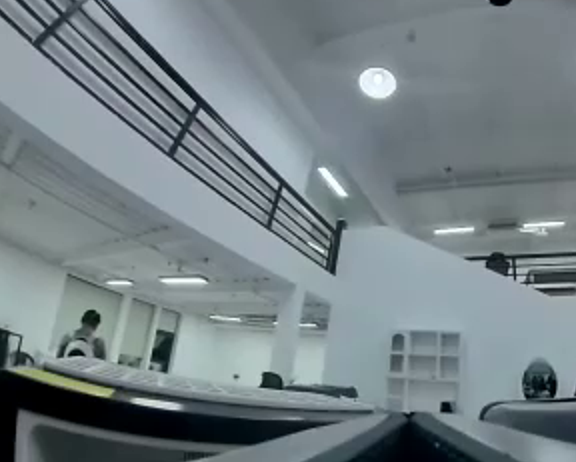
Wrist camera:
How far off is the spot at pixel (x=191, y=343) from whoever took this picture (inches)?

approximately 297.1 in

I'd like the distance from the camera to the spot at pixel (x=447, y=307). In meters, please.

approximately 3.627 m

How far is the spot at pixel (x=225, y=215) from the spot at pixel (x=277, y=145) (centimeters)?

approximately 168.6 cm

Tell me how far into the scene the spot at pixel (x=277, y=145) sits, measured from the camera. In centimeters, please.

approximately 461.4 cm

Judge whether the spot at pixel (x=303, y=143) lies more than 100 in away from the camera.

yes

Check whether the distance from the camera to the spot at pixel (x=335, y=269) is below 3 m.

no

